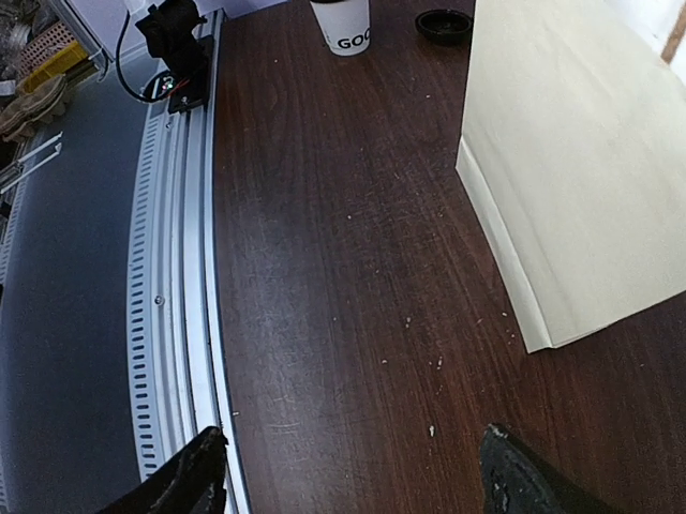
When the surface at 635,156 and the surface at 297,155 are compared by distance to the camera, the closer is the surface at 635,156.
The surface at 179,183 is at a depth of 17.1 inches.
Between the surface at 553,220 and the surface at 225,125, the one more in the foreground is the surface at 553,220.
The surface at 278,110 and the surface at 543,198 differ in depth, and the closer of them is the surface at 543,198.
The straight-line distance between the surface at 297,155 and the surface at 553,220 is 12.0 inches.
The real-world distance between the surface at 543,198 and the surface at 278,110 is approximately 14.5 inches.
